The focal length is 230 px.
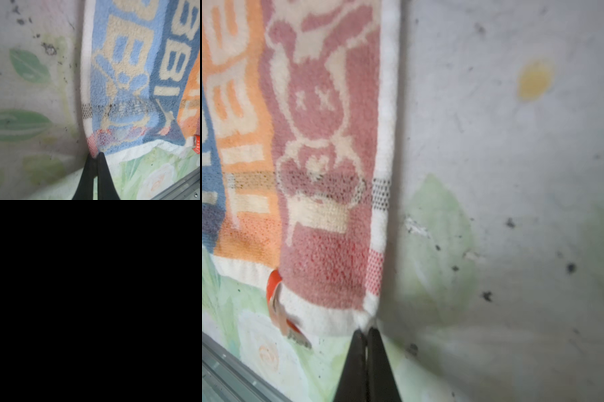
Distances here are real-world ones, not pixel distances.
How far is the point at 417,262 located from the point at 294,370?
0.127 metres

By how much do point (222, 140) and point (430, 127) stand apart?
0.129m

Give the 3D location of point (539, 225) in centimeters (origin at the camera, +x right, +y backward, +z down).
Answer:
(3.7, -7.0, 0.7)

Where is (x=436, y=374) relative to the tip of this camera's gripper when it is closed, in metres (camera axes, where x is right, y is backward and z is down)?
(0.030, 0.000, 0.010)

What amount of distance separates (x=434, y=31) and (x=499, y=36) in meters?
0.019

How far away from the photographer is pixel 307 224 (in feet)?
0.326

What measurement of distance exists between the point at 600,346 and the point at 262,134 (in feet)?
0.479

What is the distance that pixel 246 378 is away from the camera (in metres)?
0.178

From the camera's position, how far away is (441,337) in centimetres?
8.7

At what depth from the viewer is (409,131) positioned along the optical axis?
80mm

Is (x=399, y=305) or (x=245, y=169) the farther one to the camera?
(x=245, y=169)

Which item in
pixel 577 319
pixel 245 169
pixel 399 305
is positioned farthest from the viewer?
pixel 245 169

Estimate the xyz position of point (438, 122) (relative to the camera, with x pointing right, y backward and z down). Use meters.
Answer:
(0.011, -0.076, -0.023)

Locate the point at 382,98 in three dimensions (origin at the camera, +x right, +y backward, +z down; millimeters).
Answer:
(-8, -79, -33)

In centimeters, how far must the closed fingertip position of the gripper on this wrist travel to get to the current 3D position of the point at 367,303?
1.4

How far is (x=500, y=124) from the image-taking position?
0.070 meters

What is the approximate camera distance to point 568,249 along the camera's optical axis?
0.068 meters

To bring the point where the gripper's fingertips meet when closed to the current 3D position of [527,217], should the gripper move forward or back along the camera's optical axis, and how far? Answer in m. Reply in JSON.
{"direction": "back", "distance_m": 0.020}

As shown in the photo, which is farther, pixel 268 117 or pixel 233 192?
pixel 233 192

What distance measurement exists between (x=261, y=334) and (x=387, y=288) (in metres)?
0.127

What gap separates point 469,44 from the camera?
7.0 centimetres

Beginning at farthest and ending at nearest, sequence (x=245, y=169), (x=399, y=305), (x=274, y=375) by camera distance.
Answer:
(x=274, y=375), (x=245, y=169), (x=399, y=305)

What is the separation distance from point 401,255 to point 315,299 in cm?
4.8

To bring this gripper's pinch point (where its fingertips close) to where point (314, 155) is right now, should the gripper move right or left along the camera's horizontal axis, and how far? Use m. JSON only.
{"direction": "left", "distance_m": 0.022}

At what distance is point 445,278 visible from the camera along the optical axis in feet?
0.273

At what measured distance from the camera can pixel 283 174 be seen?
0.103 metres
